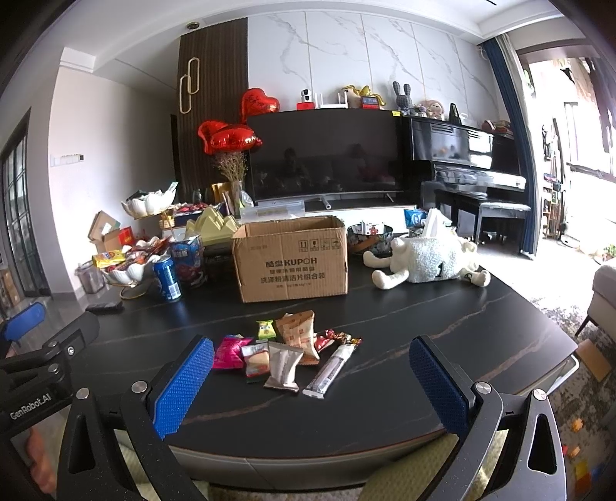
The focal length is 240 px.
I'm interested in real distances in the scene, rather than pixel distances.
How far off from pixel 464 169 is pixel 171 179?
4.035 m

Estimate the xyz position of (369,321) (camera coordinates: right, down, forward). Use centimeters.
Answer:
(10.8, 10.5, 42.5)

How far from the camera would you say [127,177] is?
7.025 ft

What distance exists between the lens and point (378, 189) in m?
1.843

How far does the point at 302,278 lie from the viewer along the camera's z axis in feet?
1.597

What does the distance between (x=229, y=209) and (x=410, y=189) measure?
141.8cm

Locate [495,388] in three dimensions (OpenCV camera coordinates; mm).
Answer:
(265, 178, 231)

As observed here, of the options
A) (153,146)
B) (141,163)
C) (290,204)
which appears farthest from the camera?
(153,146)

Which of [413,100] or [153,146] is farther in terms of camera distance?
[153,146]

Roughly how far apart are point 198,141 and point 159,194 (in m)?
1.442

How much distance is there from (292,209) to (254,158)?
4.071ft

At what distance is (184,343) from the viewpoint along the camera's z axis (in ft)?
1.273

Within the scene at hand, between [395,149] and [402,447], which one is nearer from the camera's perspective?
[402,447]

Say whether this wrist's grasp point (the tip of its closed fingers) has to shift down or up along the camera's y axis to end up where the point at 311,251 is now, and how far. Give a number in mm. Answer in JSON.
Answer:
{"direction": "up", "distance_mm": 63}

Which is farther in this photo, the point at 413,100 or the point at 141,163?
the point at 141,163

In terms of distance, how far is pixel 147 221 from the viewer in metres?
2.609

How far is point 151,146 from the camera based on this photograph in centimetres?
256.6

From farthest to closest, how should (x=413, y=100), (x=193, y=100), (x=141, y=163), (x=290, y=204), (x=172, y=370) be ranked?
(x=141, y=163)
(x=413, y=100)
(x=193, y=100)
(x=290, y=204)
(x=172, y=370)

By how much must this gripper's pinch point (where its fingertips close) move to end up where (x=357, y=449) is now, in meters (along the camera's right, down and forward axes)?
(0.051, 0.170, 0.075)

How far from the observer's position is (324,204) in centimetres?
173.9

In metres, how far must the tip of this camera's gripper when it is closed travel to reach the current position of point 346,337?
0.255

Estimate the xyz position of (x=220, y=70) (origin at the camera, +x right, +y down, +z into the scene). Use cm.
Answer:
(-77.9, -165.9, 140.1)

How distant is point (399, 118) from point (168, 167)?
3483 millimetres

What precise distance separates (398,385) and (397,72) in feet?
7.698

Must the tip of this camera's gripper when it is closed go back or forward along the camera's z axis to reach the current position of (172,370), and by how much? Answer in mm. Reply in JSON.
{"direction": "back", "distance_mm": 52}

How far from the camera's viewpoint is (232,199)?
66.78 inches

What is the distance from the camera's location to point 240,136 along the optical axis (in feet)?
4.526
